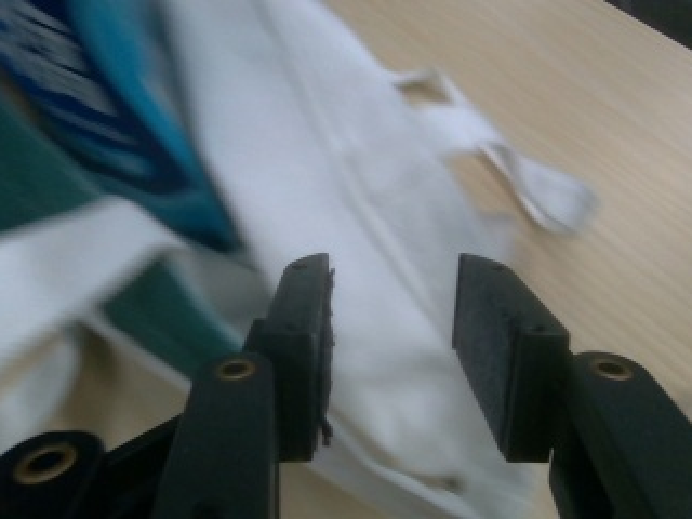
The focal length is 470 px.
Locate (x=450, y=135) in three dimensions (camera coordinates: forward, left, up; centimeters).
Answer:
(32.2, -7.2, 8.5)

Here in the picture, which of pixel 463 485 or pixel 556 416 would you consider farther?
pixel 463 485

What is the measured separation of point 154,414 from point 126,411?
14 mm

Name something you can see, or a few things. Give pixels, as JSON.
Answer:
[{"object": "pouch", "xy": [107, 74]}, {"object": "white cloth", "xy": [325, 163]}]

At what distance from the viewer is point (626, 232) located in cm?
29.0

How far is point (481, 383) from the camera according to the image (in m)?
0.09

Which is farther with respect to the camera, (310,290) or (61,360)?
(61,360)

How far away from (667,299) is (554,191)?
9.1 cm

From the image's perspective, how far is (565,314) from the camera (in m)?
0.26

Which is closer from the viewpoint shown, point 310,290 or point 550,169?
point 310,290

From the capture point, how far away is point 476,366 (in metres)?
0.09

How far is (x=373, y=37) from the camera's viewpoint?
0.38 metres

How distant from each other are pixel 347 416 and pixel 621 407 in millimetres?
145

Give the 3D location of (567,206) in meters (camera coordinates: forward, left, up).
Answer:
(0.298, -0.141, 0.034)

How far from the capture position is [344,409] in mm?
194

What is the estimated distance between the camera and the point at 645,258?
0.922 ft

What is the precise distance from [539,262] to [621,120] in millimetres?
153

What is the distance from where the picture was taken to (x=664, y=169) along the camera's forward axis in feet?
1.04
